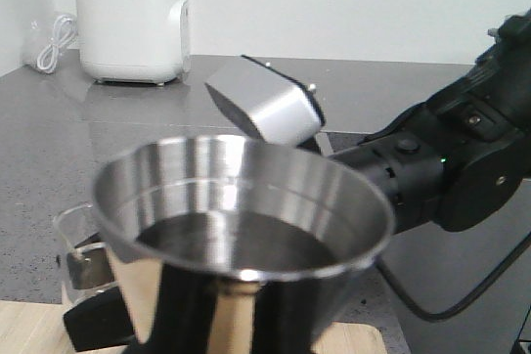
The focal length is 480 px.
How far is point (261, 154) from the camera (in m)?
0.095
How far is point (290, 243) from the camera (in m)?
0.098
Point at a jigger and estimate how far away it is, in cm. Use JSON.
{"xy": [241, 238], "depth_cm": 9.8}
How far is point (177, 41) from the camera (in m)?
0.874
